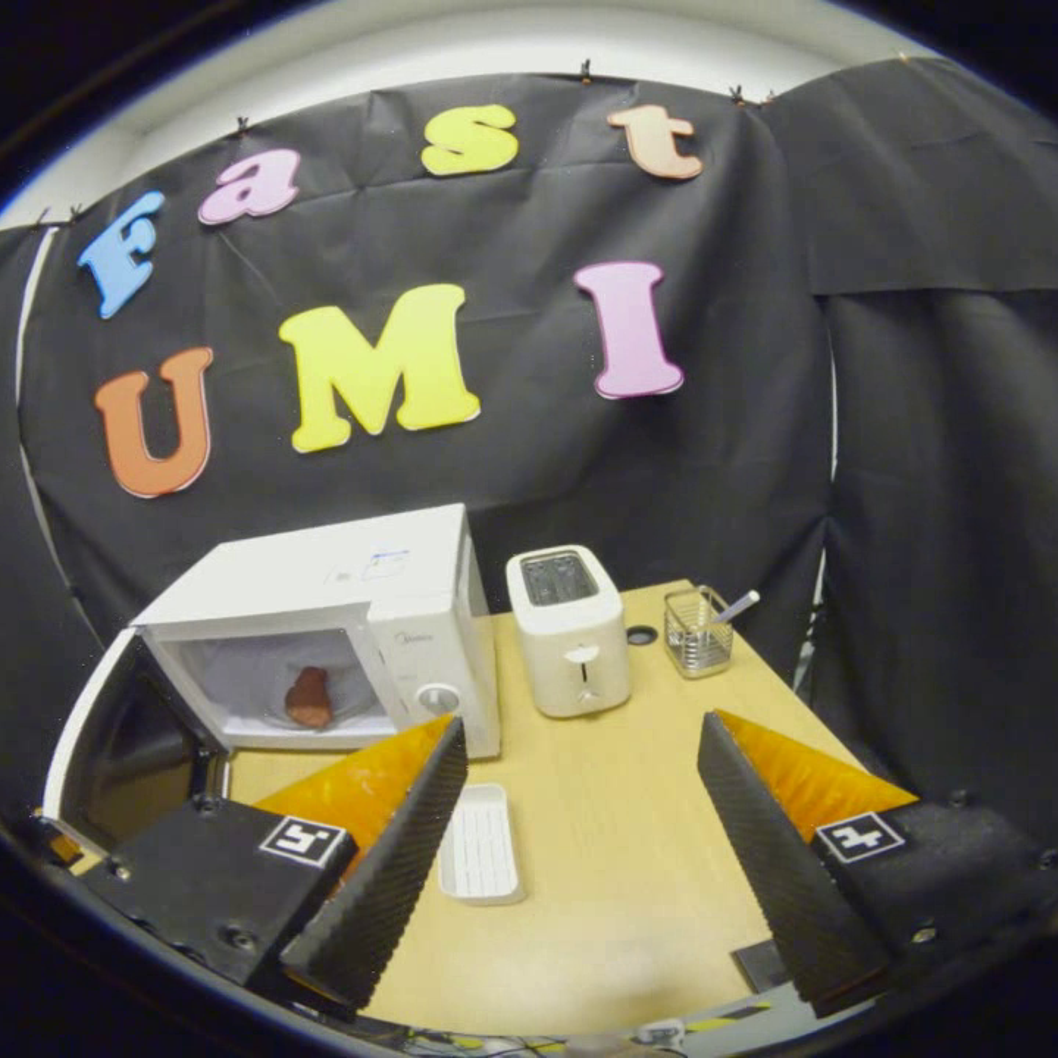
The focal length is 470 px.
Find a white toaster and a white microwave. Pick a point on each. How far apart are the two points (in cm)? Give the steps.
White toaster: pixel (573, 629), depth ≈ 49.9 cm
White microwave: pixel (382, 588), depth ≈ 42.0 cm
Offset in the image plane ≈ 19.1 cm
Depth offset = 49.9 − 42.0 = 7.9 cm
Total distance = √(offset in the image plane² + depth offset²) = √(19.1² + 7.9²) = 20.7 cm
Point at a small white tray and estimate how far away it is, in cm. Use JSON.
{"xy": [478, 841], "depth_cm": 36.2}
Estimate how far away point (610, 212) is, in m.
0.707
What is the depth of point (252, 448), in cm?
70.7
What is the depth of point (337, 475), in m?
0.804
